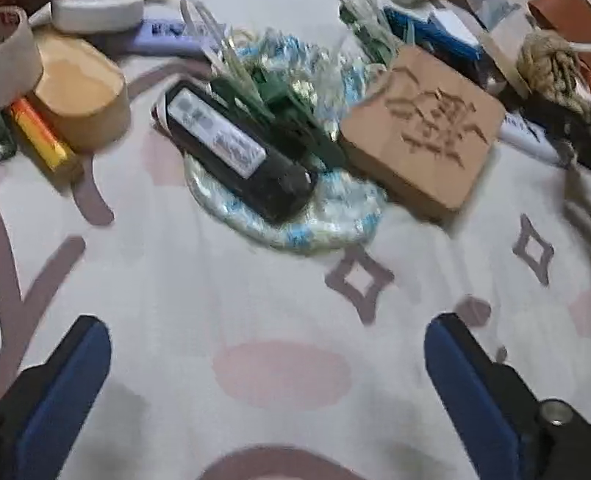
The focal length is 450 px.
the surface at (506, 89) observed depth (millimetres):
248
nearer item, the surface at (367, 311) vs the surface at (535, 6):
surface at (367, 311)
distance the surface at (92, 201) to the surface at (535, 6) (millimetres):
345
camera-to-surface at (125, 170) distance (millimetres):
184
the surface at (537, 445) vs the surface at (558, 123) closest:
surface at (537, 445)
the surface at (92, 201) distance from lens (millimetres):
176
